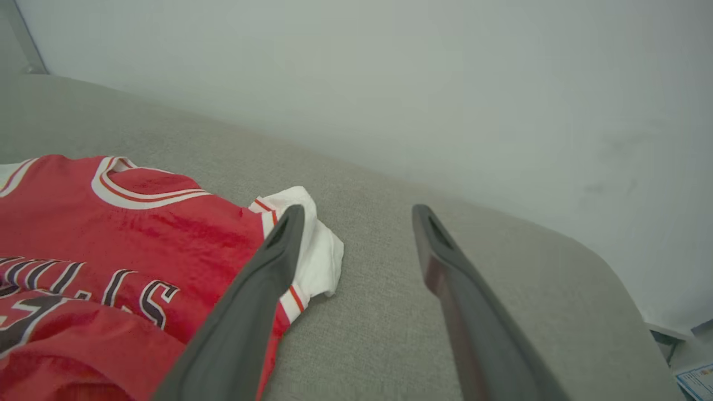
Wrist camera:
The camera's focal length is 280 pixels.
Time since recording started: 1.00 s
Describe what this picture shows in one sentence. A red jersey with white trim and dark lettering lies on a grey surface in front of a pale wall, with two dark gripper fingers reaching in from the bottom.
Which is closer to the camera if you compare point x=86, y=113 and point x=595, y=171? point x=86, y=113
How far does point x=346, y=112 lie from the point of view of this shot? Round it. 55 cm
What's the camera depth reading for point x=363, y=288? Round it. 26 cm
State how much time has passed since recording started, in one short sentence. 1.00 s has passed since recording started.
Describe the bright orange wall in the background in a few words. The wall is whitish, not orange.
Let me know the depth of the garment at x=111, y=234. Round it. 24 cm
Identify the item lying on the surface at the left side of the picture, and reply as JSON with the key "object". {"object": "red jersey"}
